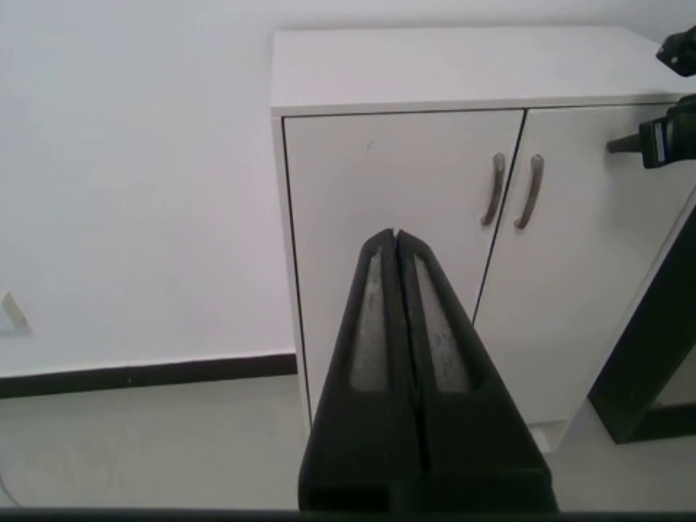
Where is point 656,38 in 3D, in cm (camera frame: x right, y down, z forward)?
(46.1, -33.3, 69.7)

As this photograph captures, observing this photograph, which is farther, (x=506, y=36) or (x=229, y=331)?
(x=229, y=331)

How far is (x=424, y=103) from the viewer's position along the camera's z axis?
438 mm

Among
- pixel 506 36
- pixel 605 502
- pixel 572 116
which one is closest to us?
pixel 572 116

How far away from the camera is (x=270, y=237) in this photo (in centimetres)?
84.5

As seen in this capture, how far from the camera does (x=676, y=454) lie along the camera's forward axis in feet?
3.192

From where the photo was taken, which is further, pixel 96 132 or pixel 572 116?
pixel 96 132

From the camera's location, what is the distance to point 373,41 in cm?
58.9

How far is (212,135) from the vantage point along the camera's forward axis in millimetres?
719

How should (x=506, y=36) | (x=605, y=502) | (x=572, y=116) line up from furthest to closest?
(x=605, y=502) → (x=506, y=36) → (x=572, y=116)

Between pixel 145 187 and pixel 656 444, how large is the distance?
1.131 m

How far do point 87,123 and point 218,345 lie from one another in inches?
20.15

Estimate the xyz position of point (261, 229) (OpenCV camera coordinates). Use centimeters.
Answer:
(-15.3, -5.5, 83.7)

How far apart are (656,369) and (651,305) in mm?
113

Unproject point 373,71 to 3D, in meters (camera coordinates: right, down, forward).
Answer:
(0.026, -0.198, 0.497)

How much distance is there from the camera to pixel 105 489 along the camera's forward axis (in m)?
0.911

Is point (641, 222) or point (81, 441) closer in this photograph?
point (641, 222)

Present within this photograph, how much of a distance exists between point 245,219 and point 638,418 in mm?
815

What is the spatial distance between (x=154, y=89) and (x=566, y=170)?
21.77 inches

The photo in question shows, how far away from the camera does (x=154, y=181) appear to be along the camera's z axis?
75.8cm

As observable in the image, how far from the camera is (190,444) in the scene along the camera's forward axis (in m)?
0.970

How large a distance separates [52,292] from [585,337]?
92.2 centimetres

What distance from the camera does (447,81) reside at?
477 mm
